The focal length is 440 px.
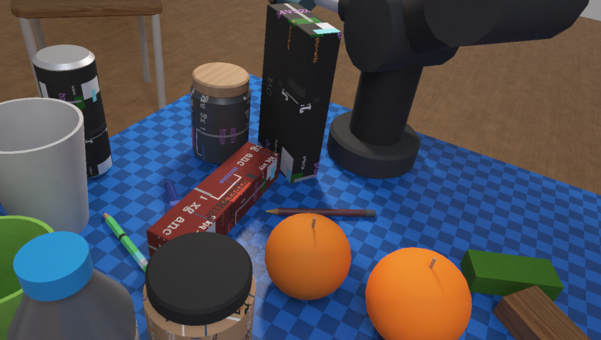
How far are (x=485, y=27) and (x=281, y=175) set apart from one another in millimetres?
277

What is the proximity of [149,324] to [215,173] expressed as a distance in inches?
8.04

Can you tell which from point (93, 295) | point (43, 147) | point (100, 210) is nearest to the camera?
point (93, 295)

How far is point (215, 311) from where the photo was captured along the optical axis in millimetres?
254

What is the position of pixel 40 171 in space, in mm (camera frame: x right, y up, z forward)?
(-204, -1, 346)

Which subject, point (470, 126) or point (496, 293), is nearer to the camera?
point (496, 293)

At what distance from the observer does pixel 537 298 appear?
38.7 cm

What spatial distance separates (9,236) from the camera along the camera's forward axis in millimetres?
320

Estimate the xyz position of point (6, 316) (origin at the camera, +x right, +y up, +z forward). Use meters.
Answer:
(-0.177, -0.088, 0.266)

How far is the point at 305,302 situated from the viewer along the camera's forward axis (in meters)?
0.385

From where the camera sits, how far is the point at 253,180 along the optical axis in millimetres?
454

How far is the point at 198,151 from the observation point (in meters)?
0.518

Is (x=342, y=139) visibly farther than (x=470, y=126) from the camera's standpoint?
No

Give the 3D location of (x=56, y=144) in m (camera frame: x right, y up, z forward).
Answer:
(-0.189, 0.020, 0.341)

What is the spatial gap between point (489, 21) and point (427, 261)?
0.185 m

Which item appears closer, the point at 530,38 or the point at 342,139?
the point at 530,38

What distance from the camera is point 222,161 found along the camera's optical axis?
517mm

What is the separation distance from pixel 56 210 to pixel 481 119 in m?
2.016

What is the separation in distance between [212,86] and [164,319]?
267 mm

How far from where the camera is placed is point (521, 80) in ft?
8.247

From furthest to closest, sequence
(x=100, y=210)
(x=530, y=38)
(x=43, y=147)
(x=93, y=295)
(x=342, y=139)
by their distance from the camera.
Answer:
1. (x=342, y=139)
2. (x=100, y=210)
3. (x=530, y=38)
4. (x=43, y=147)
5. (x=93, y=295)

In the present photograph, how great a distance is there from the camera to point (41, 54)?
0.408 m

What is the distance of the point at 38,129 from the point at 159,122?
0.626 ft
